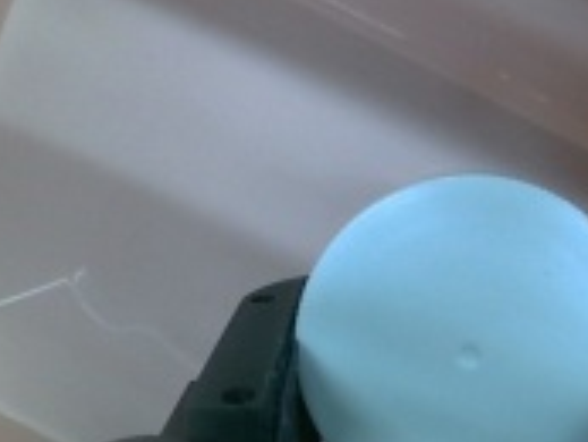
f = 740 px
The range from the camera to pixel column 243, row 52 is 7.9 in.
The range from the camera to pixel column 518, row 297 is 3.1 in.
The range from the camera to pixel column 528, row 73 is 7.3 in.
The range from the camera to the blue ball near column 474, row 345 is 3.1 in.
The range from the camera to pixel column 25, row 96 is 8.5 in.
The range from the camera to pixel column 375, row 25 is 7.6 in.
